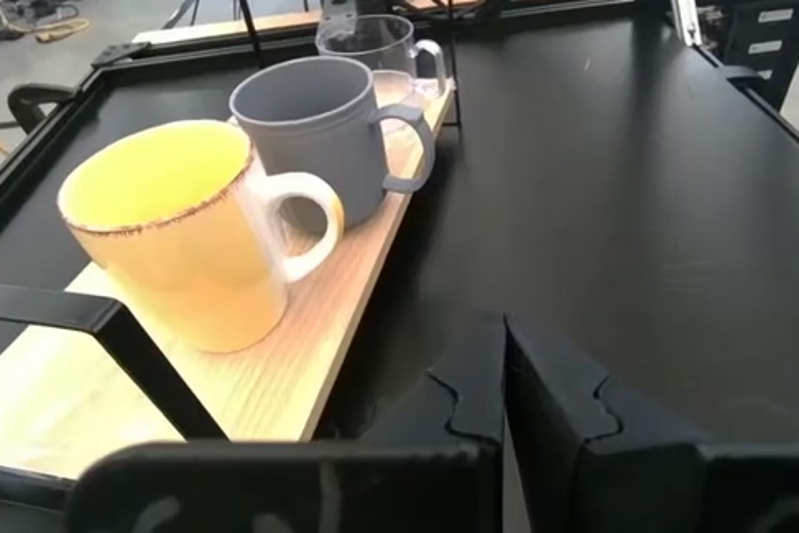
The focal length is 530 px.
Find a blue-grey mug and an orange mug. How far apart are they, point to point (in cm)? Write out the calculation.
Blue-grey mug: at (313, 143), depth ≈ 29.7 cm
Orange mug: at (184, 160), depth ≈ 26.6 cm
Difference in the image plane ≈ 5.8 cm
Depth difference = 29.7 − 26.6 = 3.1 cm
Total distance = √(difference in the image plane² + depth difference²) = √(5.8² + 3.1²) = 6.6 cm
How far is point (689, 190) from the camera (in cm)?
42.5
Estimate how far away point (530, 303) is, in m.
0.352
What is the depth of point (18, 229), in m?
0.466
